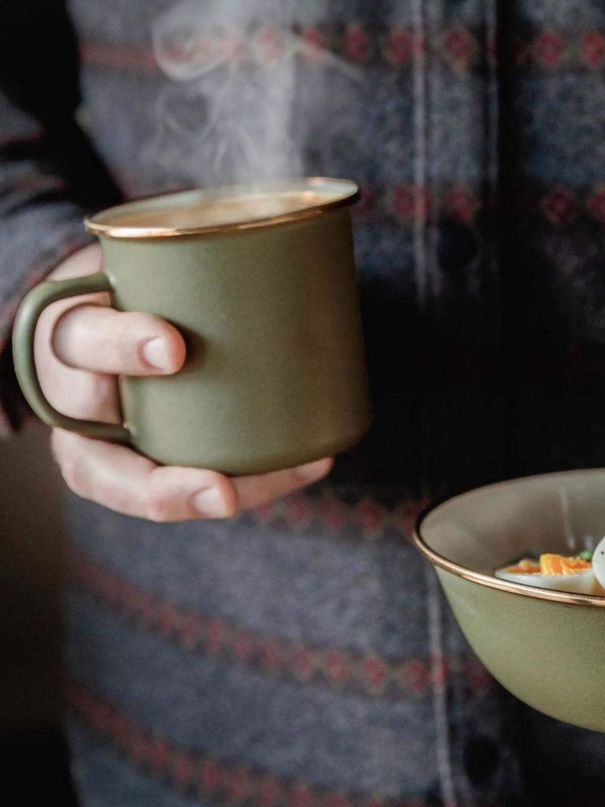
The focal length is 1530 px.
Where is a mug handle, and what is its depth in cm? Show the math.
Pixel: (27, 354)
Endpoints: (44, 283), (68, 430)
Span in the image = sqrt((68 - 44)**2 + (430 - 283)**2) = 149 px
Physical span ~ 5.1 cm
Depth = focal length * physical span / span in the image = 1530 * 5.1 / 149 = 52.4 cm
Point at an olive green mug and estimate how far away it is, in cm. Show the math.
Pixel: (231, 326)
Endpoints: (15, 348), (357, 311)
Span in the image = sqrt((357 - 15)**2 + (348 - 311)**2) = 344 px
Physical span ~ 11.6 cm
Depth = focal length * physical span / span in the image = 1530 * 11.6 / 344 = 51.6 cm
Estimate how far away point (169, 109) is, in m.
0.661
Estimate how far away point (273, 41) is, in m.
0.619
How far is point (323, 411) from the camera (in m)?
0.522
